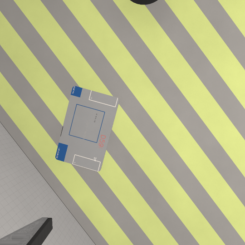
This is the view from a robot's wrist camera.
Must the jaws be moved left so they line up with the card? Return JSON.
Answer: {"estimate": true}
How far away along the pointing direction is the card from the gripper fingertips? Measure in cm. Return JSON.
Answer: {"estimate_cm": 10.6}
